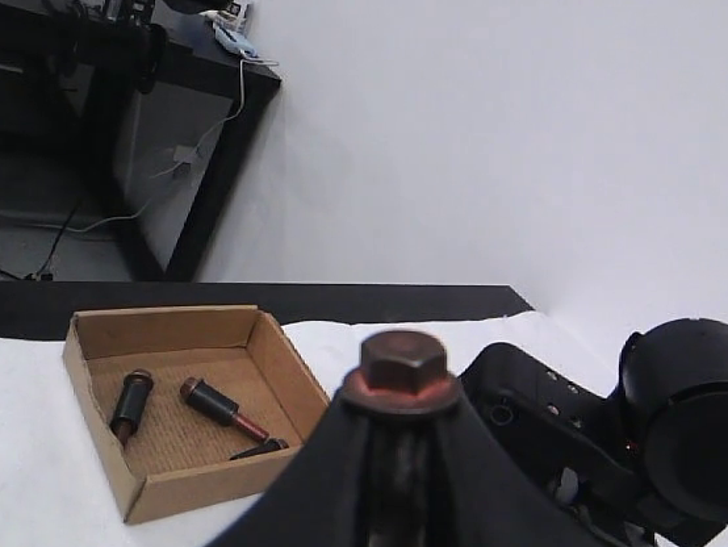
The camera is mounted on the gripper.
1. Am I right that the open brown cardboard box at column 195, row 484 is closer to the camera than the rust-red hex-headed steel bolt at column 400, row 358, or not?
No.
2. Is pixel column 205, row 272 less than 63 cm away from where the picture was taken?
No.
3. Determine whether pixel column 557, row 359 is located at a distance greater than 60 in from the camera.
No.
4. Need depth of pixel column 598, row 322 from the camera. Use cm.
79.3 cm.
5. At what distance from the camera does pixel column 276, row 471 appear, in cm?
45.0 cm.
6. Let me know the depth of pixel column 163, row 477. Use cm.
38.6 cm.
